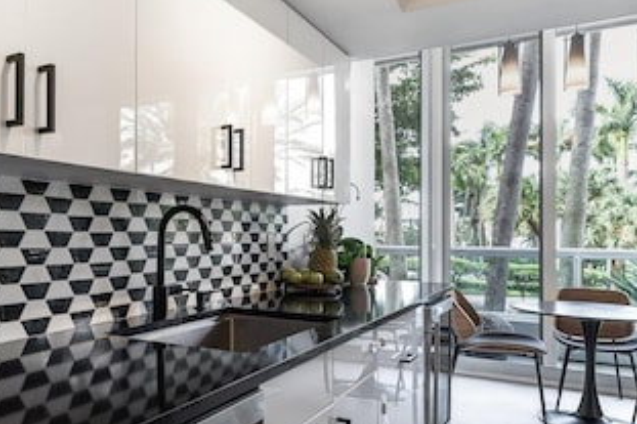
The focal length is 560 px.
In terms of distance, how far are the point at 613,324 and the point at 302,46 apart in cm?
293

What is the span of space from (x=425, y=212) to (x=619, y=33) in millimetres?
1836

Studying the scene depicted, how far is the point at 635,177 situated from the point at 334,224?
103 inches

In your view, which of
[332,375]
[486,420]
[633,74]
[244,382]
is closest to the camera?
[244,382]

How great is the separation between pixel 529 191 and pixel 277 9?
117 inches

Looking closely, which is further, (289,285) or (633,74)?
(633,74)

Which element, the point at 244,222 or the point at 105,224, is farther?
the point at 244,222

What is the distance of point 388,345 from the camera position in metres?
2.12

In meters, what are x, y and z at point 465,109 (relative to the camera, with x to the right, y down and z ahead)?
(1.13, -0.82, 4.88)

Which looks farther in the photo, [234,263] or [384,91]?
[384,91]

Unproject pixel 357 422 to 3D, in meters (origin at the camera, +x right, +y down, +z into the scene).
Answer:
(0.11, 0.67, 1.80)

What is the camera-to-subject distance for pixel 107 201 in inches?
67.7

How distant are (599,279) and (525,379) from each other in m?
0.93

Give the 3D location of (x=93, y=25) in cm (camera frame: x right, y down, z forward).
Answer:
(-53, -44, 125)

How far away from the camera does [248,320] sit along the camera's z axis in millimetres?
2061

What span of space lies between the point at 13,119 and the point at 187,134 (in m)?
0.61

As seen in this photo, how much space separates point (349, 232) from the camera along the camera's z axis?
164 inches

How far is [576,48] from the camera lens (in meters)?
3.78

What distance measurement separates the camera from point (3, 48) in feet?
3.33

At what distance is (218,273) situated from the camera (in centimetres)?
233

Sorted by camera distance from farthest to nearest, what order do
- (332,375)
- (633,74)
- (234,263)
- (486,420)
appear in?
(633,74) → (486,420) → (234,263) → (332,375)

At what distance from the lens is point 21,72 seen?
103cm

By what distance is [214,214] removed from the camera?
2.33 meters
